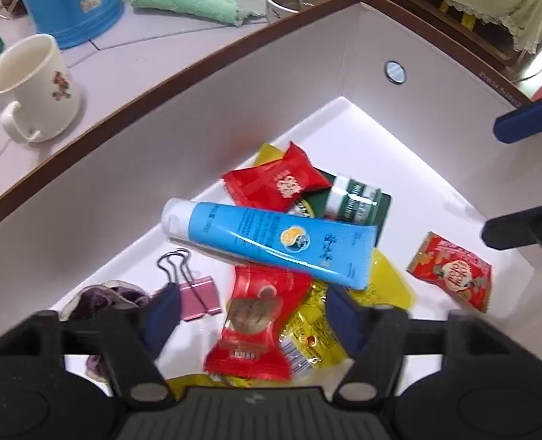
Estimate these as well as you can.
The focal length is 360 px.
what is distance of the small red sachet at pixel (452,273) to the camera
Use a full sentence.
The range from the camera to the small red sachet at pixel (452,273) is 227mm.
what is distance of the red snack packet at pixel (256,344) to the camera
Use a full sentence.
The range from the camera to the red snack packet at pixel (256,344) is 192mm.
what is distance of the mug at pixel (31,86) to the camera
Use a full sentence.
The range from the camera to the mug at pixel (31,86) is 235mm.
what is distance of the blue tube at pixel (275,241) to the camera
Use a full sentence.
The range from the camera to the blue tube at pixel (275,241) is 221mm.
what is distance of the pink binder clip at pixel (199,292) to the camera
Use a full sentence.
The range from the camera to the pink binder clip at pixel (199,292) is 223mm.
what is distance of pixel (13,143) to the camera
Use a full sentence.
The range from the camera to pixel (13,143) is 301mm.
